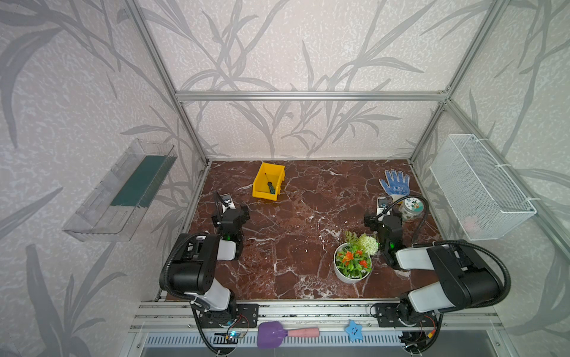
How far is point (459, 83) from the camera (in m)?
0.909
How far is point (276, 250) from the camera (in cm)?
90.5
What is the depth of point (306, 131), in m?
1.139
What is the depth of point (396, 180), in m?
1.141
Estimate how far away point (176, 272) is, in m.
0.458
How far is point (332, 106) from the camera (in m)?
1.035
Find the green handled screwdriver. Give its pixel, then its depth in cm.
(272, 189), 106.9 cm
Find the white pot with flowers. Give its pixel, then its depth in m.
(352, 259), 0.690 m
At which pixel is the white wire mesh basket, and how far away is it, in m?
(489, 204), 0.638 m
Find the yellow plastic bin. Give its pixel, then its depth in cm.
(267, 173), 116.9 cm
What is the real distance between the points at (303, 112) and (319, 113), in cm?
7.8
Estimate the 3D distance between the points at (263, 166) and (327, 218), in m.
0.410
